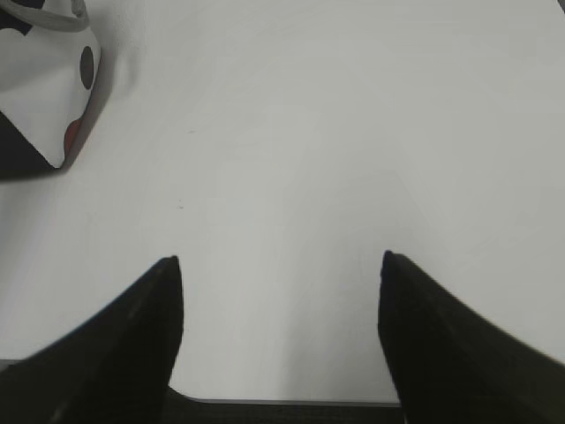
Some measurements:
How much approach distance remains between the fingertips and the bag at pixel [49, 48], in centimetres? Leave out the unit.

34.8

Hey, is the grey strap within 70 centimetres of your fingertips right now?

yes

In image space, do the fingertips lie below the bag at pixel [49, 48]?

yes

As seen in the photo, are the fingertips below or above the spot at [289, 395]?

above

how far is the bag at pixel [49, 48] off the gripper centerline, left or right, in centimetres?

left: 21.5

